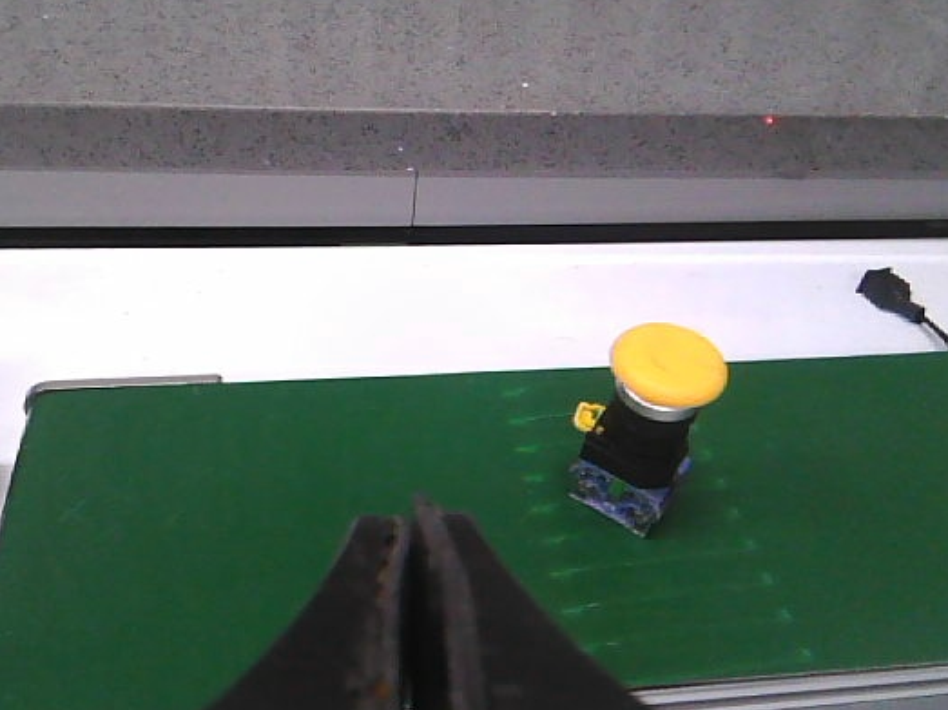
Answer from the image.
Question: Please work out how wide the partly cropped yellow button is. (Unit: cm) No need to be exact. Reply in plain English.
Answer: Looks like 4 cm.

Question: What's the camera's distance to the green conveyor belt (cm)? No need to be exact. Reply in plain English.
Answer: Roughly 33 cm from the viewpoint.

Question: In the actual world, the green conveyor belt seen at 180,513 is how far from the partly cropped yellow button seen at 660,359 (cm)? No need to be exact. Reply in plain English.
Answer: They're about 18 cm apart.

